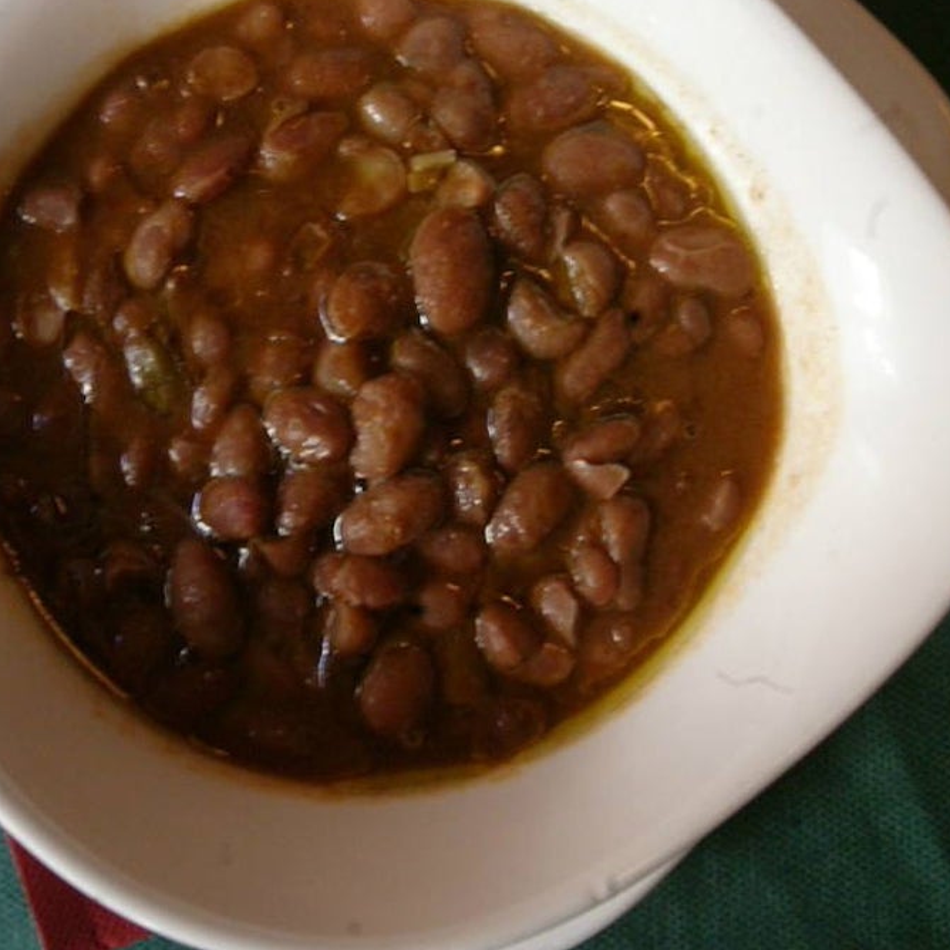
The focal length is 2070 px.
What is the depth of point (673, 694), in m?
0.31
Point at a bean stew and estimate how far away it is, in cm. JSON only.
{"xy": [367, 380], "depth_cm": 30.7}
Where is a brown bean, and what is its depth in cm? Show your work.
Position in the image: (451, 269)
Opposite edges: (448, 208), (454, 333)
Span in the image = sqrt((454 - 448)**2 + (333 - 208)**2) = 125 px
True span ~ 1.9 cm
Distance = focal length * true span / span in the image = 2070 * 1.9 / 125 = 31.5 cm
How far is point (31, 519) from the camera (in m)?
0.31
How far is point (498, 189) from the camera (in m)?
0.31
